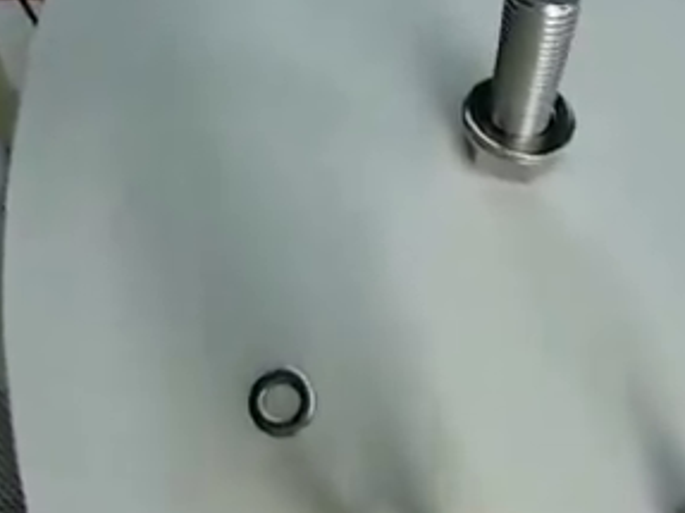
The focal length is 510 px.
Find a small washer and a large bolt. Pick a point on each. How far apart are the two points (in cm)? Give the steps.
Small washer: at (285, 392), depth ≈ 14.1 cm
Large bolt: at (516, 118), depth ≈ 13.6 cm
Gap across the image ≈ 10.4 cm
Depth gap = 14.1 - 13.6 = 0.5 cm
Straight-line distance = sqrt(gap across the image^2 + depth gap^2) = sqrt(10.4^2 + 0.5^2) = 10.4 cm
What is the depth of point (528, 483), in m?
0.127
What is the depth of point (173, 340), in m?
0.151
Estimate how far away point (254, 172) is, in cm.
16.8
